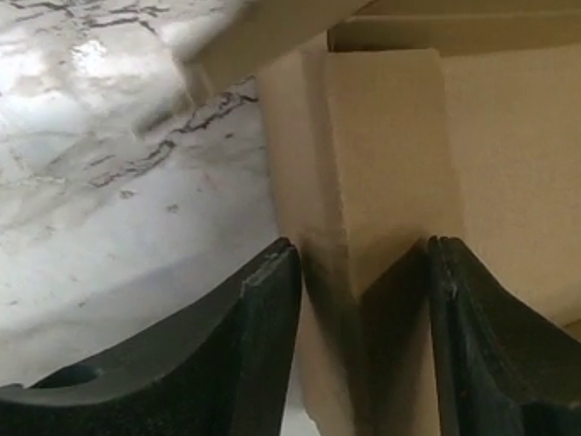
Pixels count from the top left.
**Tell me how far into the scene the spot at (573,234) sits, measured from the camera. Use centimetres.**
The depth is 20.4 centimetres.

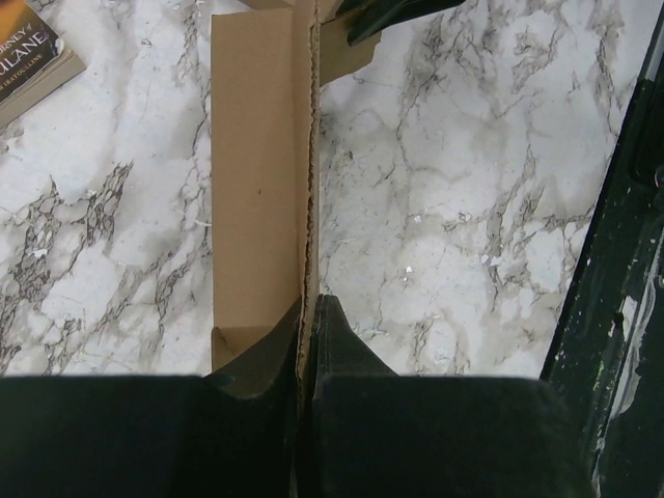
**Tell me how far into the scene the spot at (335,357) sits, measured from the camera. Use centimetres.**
The depth is 8.8 centimetres.

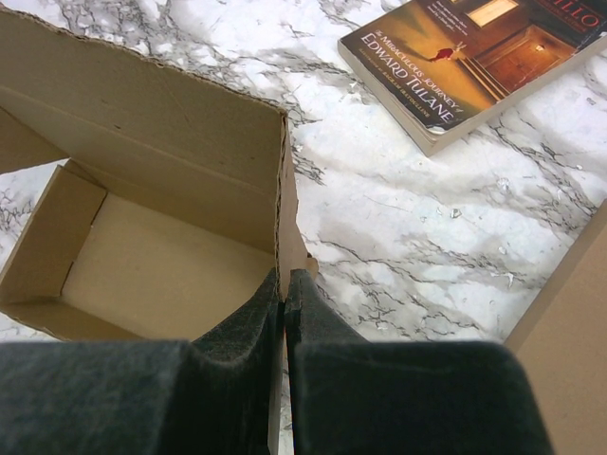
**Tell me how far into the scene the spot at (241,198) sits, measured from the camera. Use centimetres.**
The depth is 17.6 centimetres.

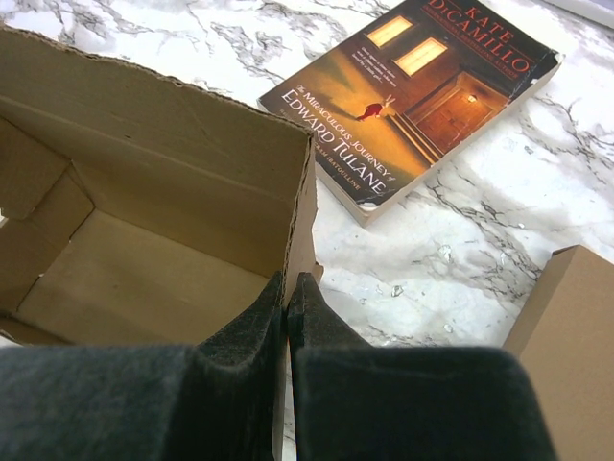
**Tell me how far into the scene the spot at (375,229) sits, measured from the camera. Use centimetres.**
The depth is 27.3 centimetres.

